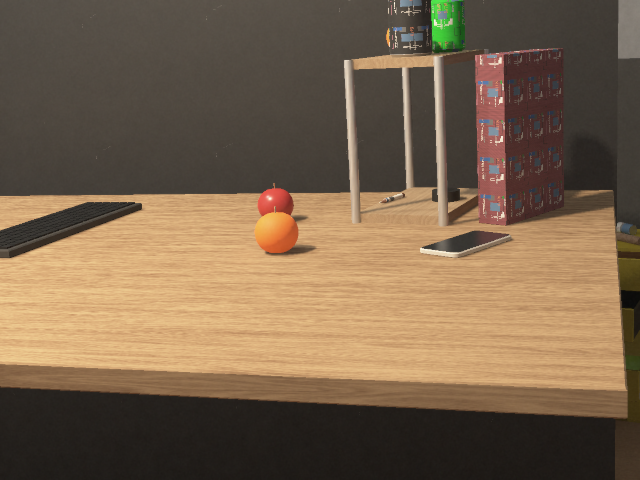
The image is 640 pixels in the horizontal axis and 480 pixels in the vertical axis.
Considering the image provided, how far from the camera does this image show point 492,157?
5.409 ft

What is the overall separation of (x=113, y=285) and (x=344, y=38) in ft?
3.39

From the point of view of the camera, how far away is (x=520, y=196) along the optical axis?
1.68 meters

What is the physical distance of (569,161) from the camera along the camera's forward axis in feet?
7.06

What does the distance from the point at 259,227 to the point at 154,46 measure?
0.98 meters

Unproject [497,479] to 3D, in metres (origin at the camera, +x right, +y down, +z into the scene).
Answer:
(0.423, 0.570, 2.354)

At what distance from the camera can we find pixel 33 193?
8.283ft

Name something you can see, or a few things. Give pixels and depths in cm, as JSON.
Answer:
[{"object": "keyboard", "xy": [60, 225], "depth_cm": 179.9}, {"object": "phone", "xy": [465, 244], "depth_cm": 149.8}]

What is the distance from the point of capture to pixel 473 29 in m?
2.15

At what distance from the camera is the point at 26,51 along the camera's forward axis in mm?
2443

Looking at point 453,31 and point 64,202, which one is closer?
point 453,31

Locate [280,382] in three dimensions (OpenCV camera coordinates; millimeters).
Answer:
(-40, 144, 1002)

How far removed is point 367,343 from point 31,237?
0.83 m

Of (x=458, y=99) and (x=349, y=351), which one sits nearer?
(x=349, y=351)

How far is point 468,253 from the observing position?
4.803 feet

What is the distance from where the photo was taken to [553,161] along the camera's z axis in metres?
1.75

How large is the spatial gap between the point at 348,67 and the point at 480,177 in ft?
0.96

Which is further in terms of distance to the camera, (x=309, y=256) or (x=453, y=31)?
(x=453, y=31)
